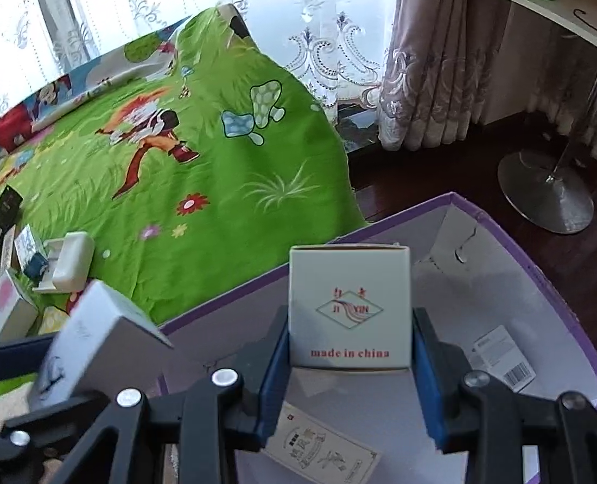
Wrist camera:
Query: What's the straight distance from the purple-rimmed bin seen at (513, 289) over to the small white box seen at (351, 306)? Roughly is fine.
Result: 24 cm
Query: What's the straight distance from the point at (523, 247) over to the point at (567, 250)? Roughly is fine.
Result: 19 cm
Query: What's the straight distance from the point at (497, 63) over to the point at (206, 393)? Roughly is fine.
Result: 122 cm
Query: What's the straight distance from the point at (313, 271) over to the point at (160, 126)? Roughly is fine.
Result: 41 cm
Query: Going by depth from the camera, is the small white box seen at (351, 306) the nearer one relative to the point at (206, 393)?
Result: no
